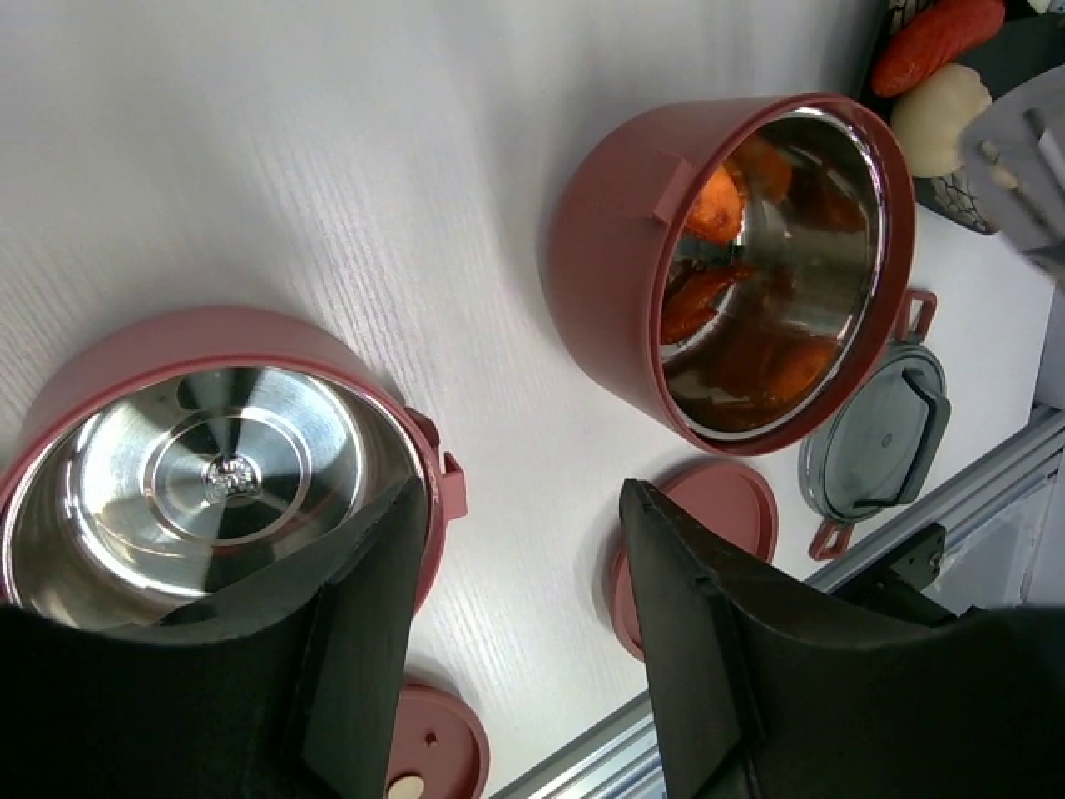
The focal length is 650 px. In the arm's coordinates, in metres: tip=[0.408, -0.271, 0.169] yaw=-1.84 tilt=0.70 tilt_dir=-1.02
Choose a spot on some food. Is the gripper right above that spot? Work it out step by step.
Food: at (949, 29)
Where the gripper would land: (349, 332)
Gap right in the image ≈ 0.311 m
Gap up in the image ≈ 0.137 m
Image right, in the arm's axes = (cos(yaw), sin(yaw)) = (cos(-1.84), sin(-1.84)) = (-0.266, -0.964)
Image up, in the arm's axes = (-sin(yaw), cos(yaw)) = (0.964, -0.266)
Move = gap right × image right + gap up × image up = 0.311 × (-0.266, -0.964) + 0.137 × (0.964, -0.266) = (0.049, -0.336) m
Goal = tip + move = (0.408, -0.271) + (0.049, -0.336) = (0.457, -0.607) m
Length of the move = √(0.049² + (-0.336)²) = 0.340 m
Lined up (within 0.02 m)? 0.340 ≥ 0.02, so no
